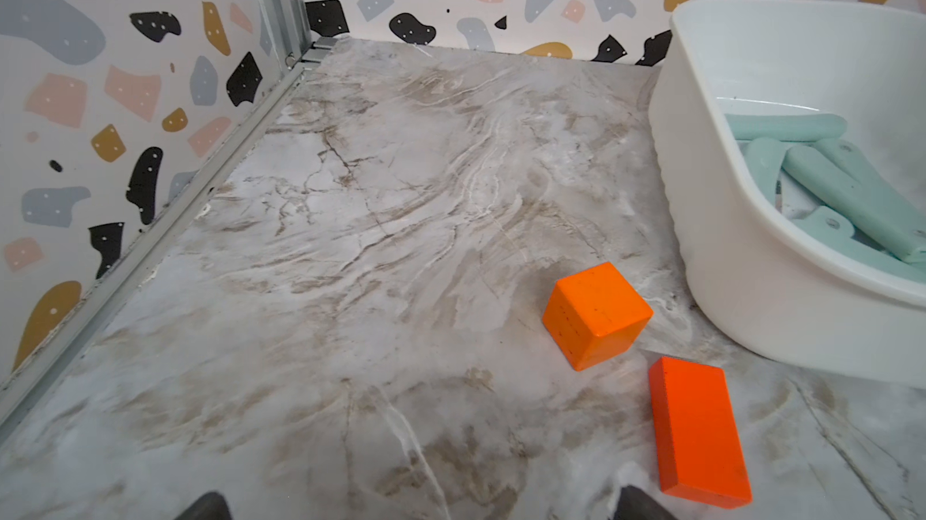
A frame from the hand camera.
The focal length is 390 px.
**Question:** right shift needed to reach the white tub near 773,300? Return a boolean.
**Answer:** True

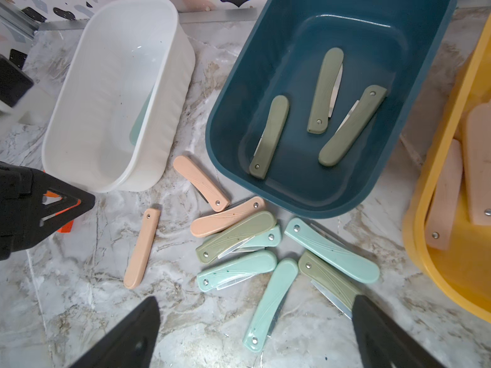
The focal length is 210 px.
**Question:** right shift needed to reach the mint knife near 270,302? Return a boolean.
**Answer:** True

